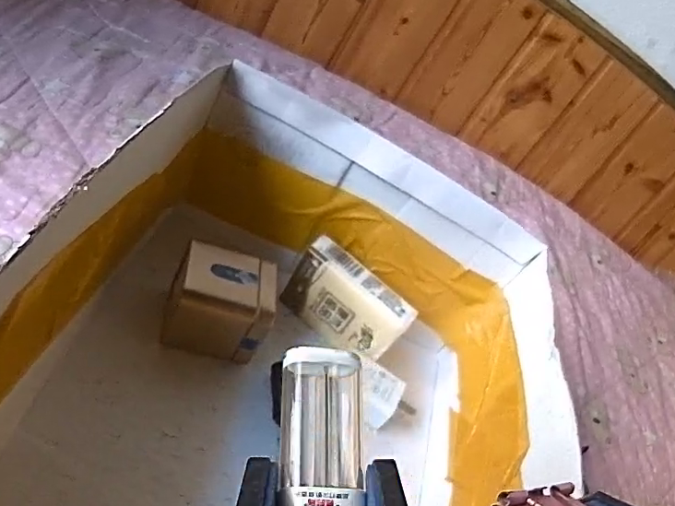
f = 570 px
How much is the width of the small brown carton near <223, 294>? Answer: 2.2 inches, roughly.
Let me know the depth of the small brown carton near <223, 294>. Answer: It's about 11.2 inches away.
